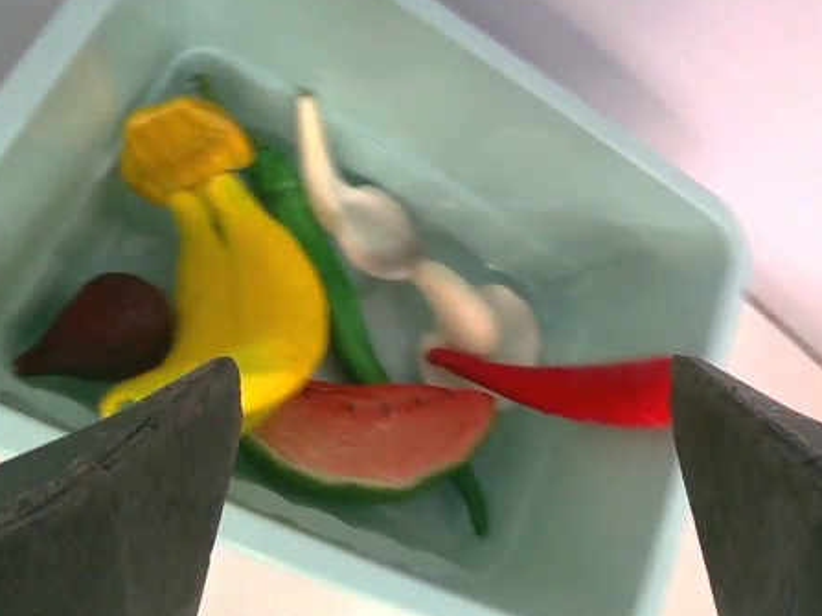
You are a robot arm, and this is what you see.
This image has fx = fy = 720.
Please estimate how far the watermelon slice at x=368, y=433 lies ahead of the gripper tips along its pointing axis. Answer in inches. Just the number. 3.4
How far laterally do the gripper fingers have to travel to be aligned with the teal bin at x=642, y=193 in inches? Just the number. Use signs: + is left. -3.4
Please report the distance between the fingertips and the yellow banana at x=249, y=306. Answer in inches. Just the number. 7.2
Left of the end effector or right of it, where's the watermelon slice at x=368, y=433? left
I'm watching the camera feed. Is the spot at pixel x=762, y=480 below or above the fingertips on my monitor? below
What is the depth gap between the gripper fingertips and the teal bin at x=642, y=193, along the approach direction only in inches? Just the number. 6.6
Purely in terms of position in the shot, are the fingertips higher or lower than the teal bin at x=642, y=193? lower
